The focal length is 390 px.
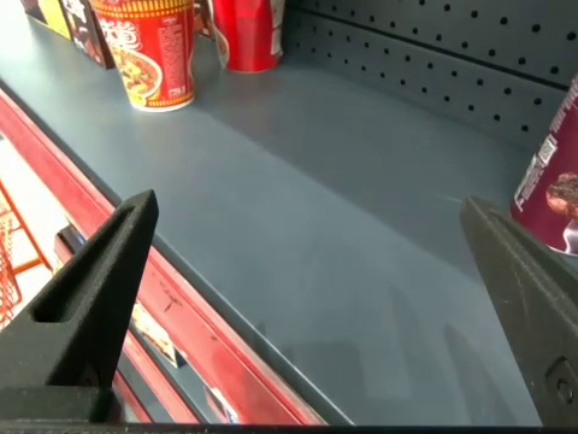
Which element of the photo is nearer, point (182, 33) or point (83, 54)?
point (182, 33)

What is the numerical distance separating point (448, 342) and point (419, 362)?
0.022 meters

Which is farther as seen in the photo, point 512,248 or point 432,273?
point 432,273

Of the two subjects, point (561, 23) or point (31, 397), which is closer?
point (31, 397)

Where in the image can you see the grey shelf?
[299,229]

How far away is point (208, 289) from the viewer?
242 mm

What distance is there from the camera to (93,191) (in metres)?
0.303

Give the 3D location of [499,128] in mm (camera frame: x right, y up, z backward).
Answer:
(197, 83, -371)

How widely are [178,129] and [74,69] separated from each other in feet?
0.668

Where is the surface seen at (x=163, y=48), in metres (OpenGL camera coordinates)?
(-0.116, 0.154, -0.359)

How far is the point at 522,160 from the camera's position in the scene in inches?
13.67

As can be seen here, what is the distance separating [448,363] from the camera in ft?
0.698

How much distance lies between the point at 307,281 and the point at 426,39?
276 millimetres

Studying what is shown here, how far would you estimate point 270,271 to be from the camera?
252 millimetres

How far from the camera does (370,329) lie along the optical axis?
225mm

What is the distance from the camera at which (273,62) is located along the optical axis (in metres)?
0.477

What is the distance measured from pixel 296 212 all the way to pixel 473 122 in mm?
216

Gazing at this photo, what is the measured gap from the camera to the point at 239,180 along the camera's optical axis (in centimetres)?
31.8
